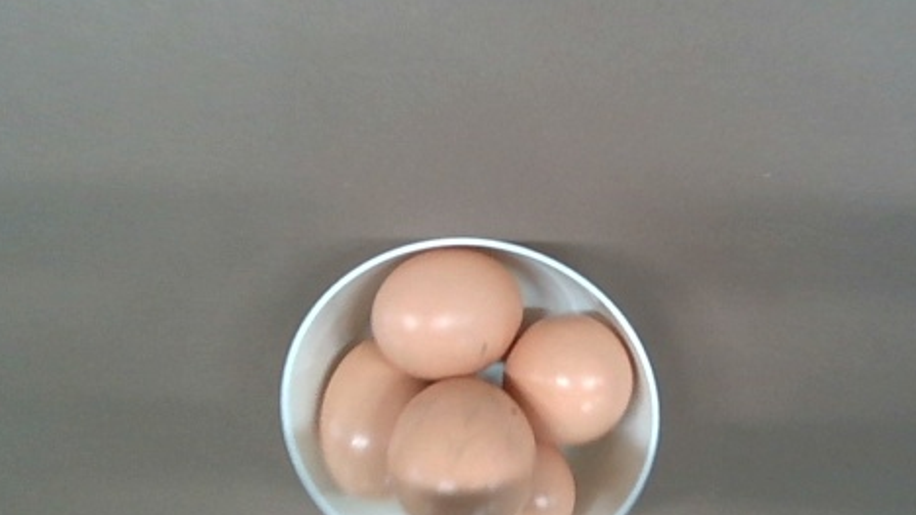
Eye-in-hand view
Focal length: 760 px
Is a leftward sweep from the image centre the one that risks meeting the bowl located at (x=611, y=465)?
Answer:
No
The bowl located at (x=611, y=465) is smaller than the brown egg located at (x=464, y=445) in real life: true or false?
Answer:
False
